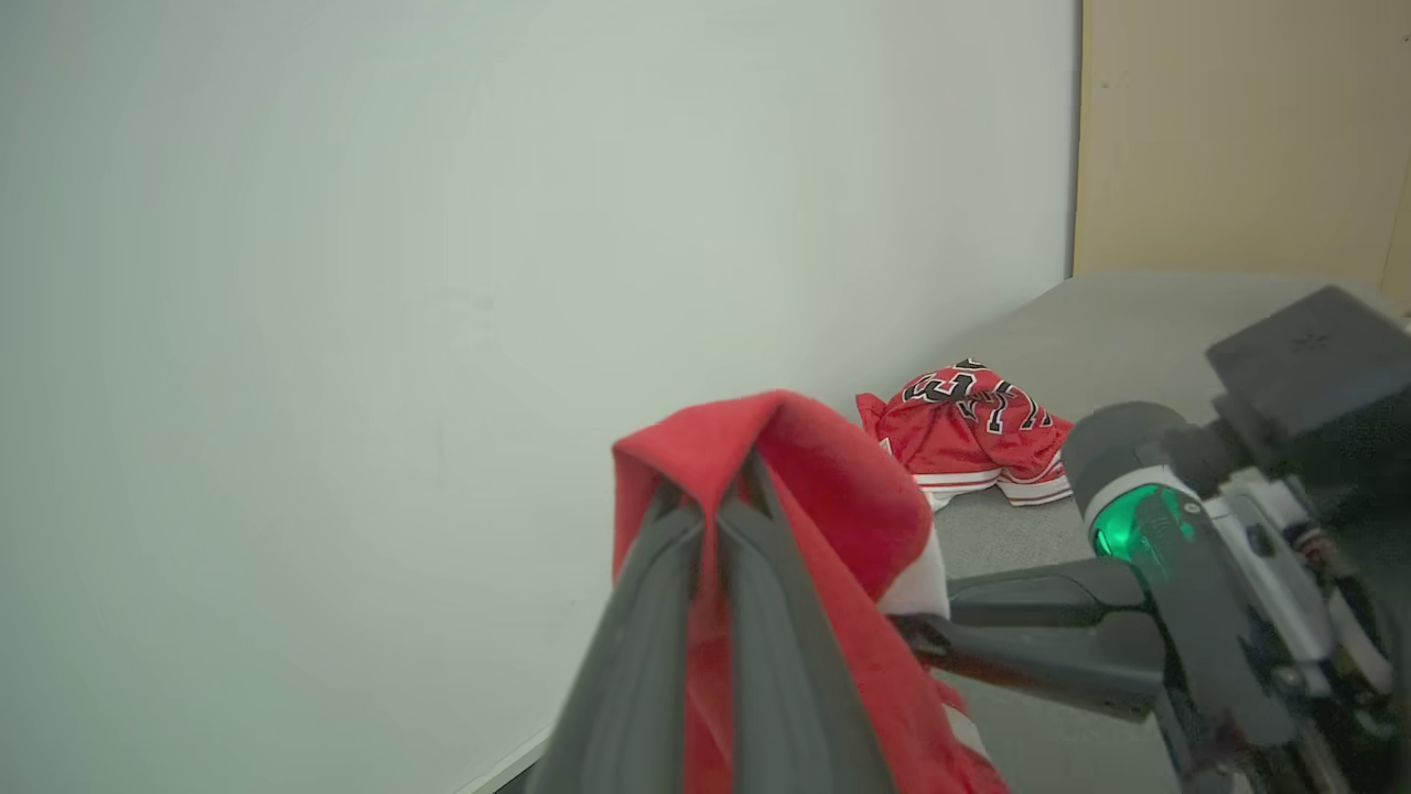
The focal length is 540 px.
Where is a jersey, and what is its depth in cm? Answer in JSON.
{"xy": [971, 424], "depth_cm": 48.9}
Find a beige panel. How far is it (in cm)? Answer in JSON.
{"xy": [1236, 133], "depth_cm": 92.0}
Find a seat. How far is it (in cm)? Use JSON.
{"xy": [1135, 332], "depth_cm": 78.7}
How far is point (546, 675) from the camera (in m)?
0.65
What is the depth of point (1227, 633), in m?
0.14
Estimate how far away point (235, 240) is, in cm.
40.4
